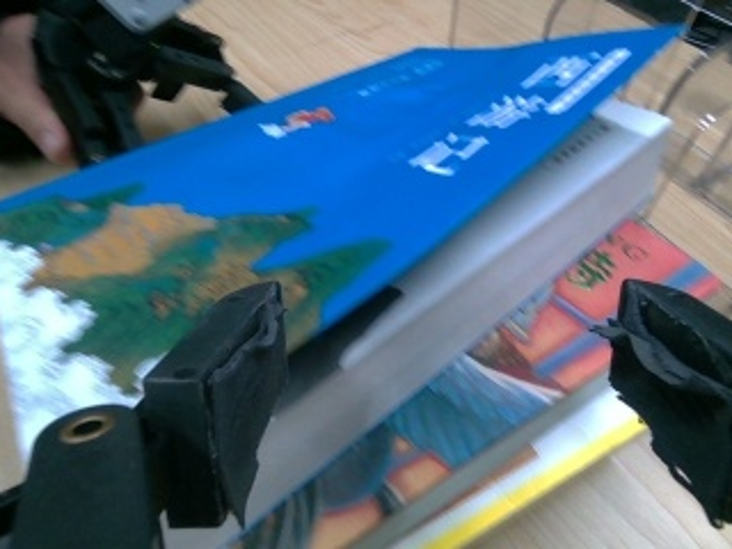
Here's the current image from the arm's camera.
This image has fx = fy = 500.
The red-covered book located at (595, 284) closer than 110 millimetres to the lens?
no

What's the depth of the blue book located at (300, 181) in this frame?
187 millimetres

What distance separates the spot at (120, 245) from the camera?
173 millimetres

